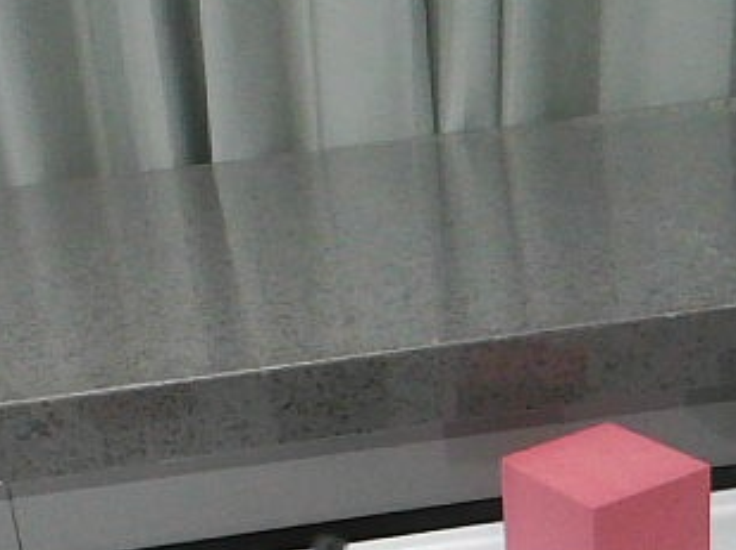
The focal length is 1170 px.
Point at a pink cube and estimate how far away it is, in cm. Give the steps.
Location: (608, 508)
Edge pixels: (506, 530), (708, 530)
Apparent size = 708 - 506 = 202 px
Actual size ≈ 8.2 cm
Distance = focal length * actual size / apparent size = 1170 * 8.2 / 202 = 47.5 cm
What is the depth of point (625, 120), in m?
1.083
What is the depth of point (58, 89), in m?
1.120
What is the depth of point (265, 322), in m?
0.604
